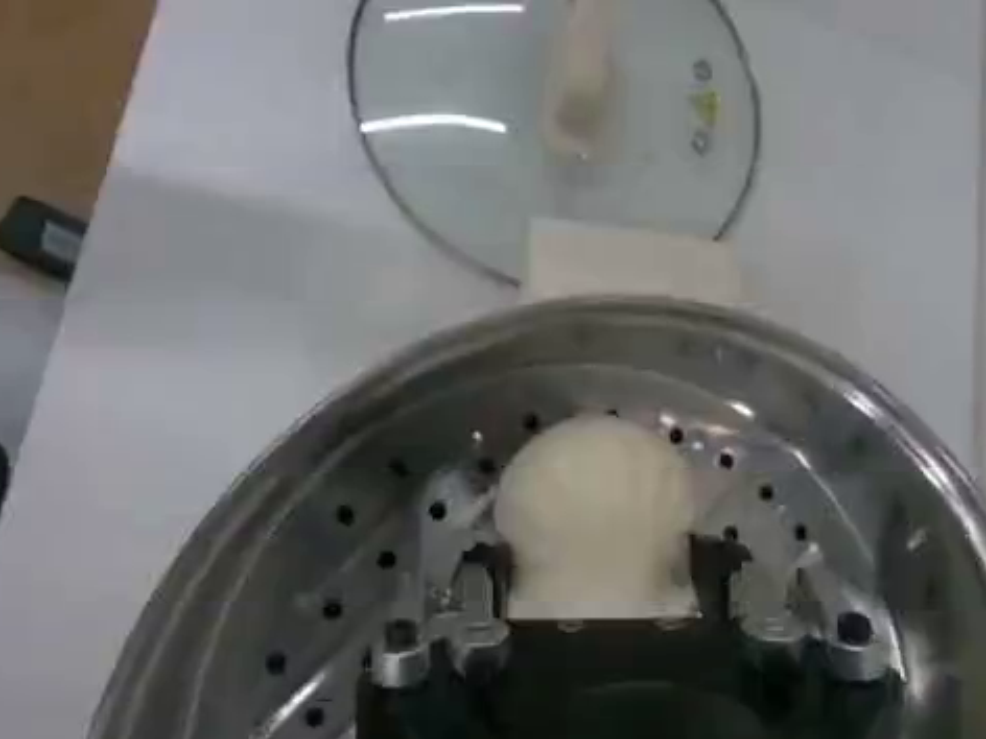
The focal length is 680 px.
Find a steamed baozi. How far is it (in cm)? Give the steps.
Position in the image: (592, 506)
Edges: (494, 516), (694, 516)
Size in the image = 694 - 494 = 200 px
Physical size ≈ 6.4 cm
Depth = focal length × physical size / size in the image = 680 × 6.4 / 200 = 21.8 cm
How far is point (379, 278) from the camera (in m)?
0.421
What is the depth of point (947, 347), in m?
0.507
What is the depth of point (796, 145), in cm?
50.9
